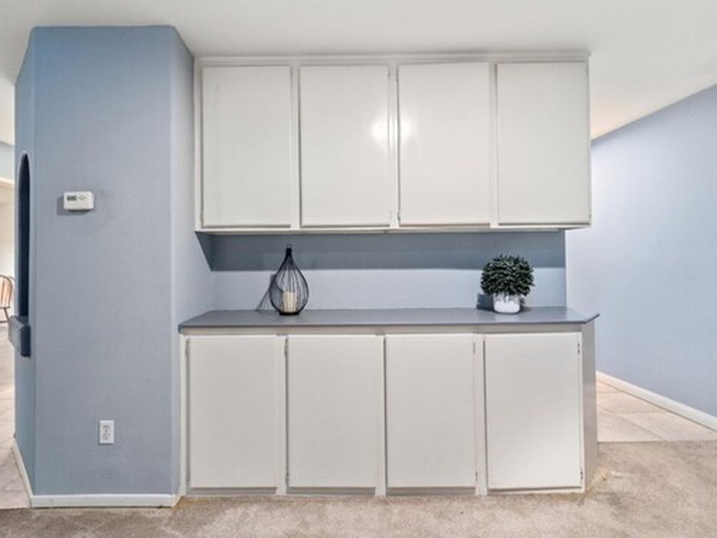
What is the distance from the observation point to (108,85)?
79.7 inches

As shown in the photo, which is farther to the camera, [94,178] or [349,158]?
[349,158]

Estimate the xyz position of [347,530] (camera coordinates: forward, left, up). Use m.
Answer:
(1.96, 0.06, -1.17)

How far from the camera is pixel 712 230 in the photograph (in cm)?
321

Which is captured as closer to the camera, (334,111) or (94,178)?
(94,178)

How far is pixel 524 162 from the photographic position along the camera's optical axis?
8.18 feet

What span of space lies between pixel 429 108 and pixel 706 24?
1381 mm

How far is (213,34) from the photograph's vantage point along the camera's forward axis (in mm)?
2137

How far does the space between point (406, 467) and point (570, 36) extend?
237 centimetres

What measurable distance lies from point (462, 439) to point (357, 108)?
182 cm

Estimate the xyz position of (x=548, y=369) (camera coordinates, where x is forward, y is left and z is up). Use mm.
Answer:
(2278, -942, -504)

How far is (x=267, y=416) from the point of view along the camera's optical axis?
2.15 metres

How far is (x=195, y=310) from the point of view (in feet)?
7.76

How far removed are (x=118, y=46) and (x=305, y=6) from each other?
948 mm

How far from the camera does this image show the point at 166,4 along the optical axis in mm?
1894

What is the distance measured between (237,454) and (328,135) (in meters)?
1.74

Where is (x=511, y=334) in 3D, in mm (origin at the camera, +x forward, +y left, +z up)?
(2269, -761, -327)

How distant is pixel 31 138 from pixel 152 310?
1056 mm

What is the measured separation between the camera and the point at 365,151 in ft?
7.88

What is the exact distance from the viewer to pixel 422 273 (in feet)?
9.13
